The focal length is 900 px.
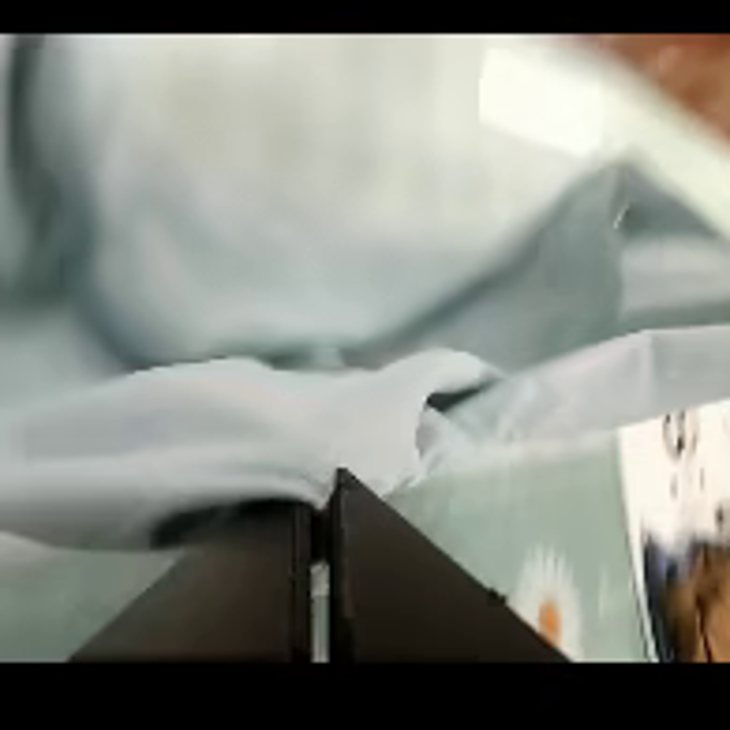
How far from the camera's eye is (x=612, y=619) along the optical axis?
855mm

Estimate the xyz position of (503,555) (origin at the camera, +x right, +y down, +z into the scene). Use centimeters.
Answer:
(11.4, 15.7, 74.4)

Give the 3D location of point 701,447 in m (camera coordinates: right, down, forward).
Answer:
(0.398, 0.098, 1.080)

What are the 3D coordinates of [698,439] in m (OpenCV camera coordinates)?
(0.392, 0.088, 1.074)

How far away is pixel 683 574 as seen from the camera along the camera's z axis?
3.210 feet

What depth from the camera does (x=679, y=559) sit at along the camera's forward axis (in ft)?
3.218

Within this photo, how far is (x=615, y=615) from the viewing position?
2.824 ft

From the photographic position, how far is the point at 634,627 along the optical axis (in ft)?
2.900

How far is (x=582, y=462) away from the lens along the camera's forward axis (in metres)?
0.865

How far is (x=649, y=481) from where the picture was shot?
96.4cm

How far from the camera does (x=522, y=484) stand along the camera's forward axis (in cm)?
78.4

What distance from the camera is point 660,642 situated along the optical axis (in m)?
0.917
